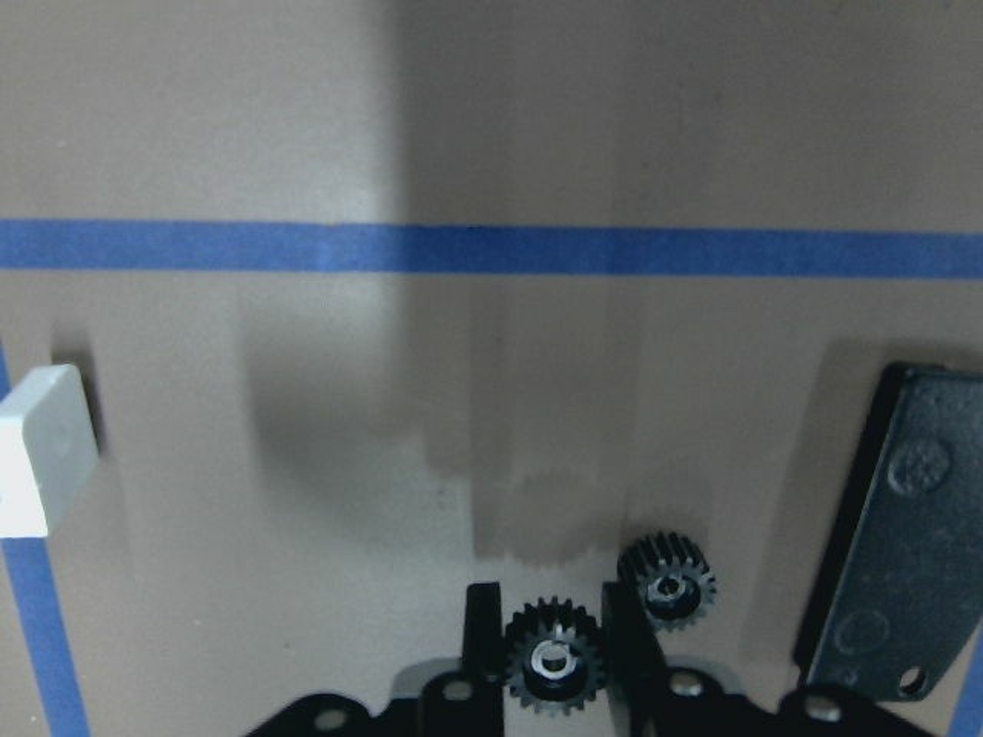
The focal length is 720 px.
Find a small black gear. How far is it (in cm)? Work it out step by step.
Location: (664, 567)
Edges: (643, 538), (695, 618)
Apparent size = sqrt((695 - 643)**2 + (618 - 538)**2) = 95 px
Physical size ~ 2.2 cm
Distance from the camera = focal length * physical size / apparent size = 720 * 2.2 / 95 = 16.7 cm
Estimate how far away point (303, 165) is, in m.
0.140
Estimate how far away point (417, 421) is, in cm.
16.3
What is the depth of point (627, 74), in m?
0.139
